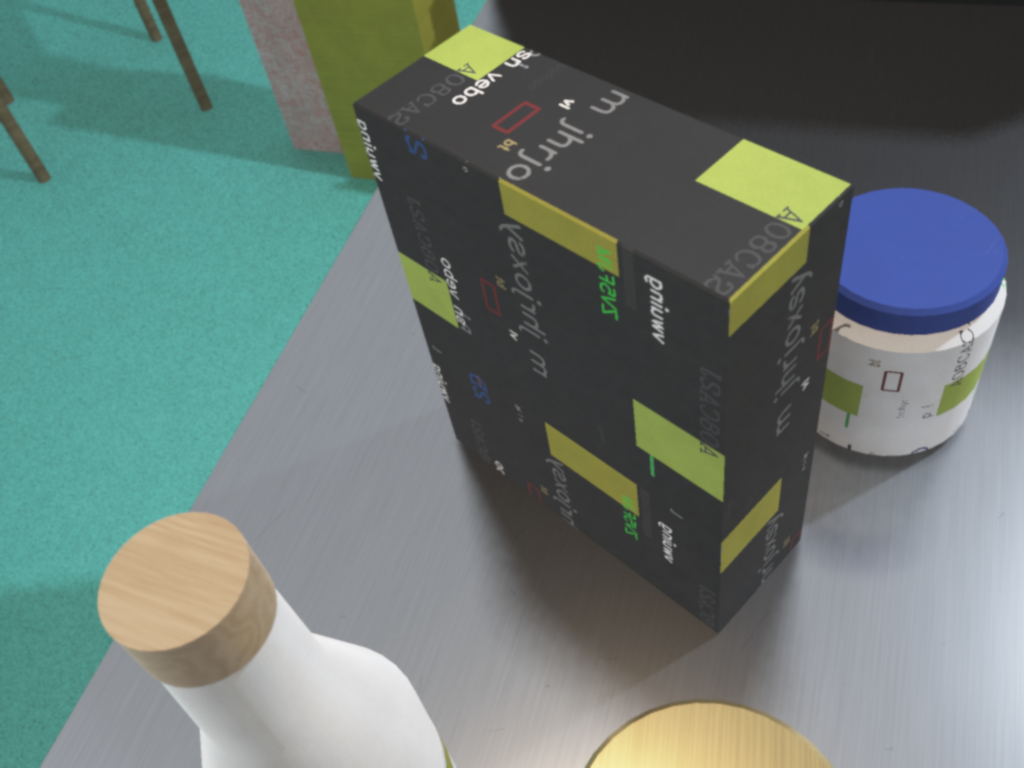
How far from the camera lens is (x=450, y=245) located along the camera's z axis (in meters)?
0.36

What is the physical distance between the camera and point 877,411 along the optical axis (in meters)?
0.43

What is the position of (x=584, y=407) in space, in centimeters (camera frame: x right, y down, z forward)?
(2.7, 0.9, 36.8)

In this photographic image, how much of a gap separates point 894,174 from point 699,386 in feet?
1.12

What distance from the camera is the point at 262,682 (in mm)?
206

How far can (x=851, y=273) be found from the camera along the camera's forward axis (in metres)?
0.40

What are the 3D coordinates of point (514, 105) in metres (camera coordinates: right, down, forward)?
(0.001, -0.093, 0.333)

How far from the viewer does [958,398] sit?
1.404 ft

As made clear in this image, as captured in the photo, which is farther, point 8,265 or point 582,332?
point 8,265

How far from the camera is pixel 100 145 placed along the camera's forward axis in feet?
7.28

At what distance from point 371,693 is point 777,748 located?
11.1cm

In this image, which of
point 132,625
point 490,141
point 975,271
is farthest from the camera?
point 975,271

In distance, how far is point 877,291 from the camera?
0.39 meters

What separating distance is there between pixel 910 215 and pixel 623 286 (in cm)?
18.5

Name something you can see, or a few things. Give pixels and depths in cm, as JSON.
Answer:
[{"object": "box", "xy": [616, 305], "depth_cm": 30.6}]

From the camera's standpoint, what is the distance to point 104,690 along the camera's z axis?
0.44 metres

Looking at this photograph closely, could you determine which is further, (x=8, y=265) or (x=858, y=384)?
(x=8, y=265)
